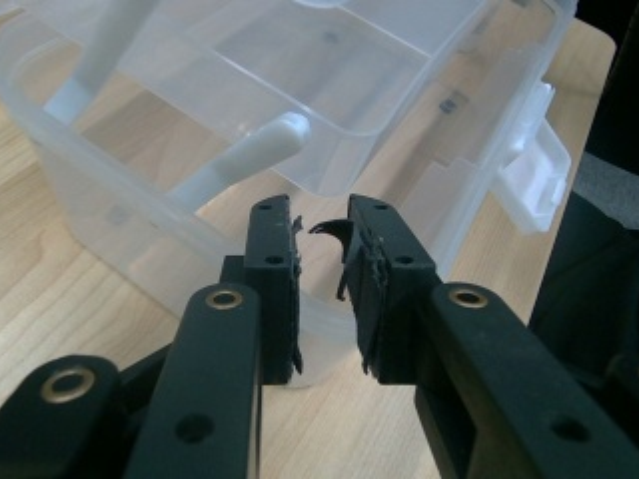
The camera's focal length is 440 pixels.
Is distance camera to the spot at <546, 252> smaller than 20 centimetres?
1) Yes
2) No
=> 2
